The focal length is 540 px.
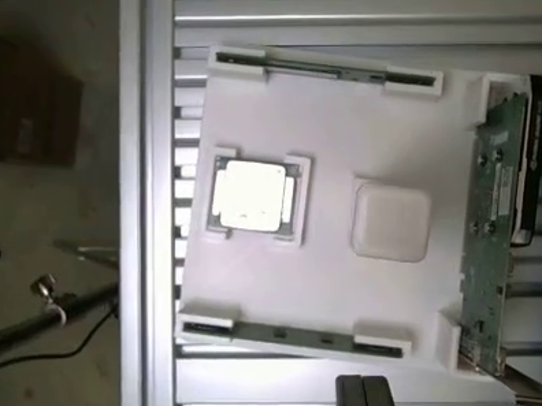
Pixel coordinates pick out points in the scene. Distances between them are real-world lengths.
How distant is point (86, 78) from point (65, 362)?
25.88 inches

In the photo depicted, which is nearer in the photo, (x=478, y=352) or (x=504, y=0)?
(x=478, y=352)

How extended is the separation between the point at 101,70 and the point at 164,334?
1.034 metres

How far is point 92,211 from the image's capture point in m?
1.275

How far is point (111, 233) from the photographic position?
126.7 cm

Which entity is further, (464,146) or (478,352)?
(464,146)

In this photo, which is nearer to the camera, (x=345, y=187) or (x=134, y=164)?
(x=345, y=187)

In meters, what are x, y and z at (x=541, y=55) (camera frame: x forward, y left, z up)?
(0.338, -0.179, 0.098)

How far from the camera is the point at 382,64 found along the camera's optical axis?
0.318 meters

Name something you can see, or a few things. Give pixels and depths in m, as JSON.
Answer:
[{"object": "white tray", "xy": [337, 142], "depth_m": 0.346}, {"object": "processor", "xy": [253, 194], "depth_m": 0.340}]

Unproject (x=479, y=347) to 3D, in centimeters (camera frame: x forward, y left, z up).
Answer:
(28.3, -11.3, -7.9)

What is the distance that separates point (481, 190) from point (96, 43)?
115.7cm

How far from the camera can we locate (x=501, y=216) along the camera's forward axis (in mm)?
274

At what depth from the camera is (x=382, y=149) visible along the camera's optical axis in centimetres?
34.2

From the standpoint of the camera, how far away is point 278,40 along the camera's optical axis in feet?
1.176

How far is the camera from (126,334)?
37.3 cm

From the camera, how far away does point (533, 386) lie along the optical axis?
241 mm

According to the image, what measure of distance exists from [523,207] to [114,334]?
1153mm
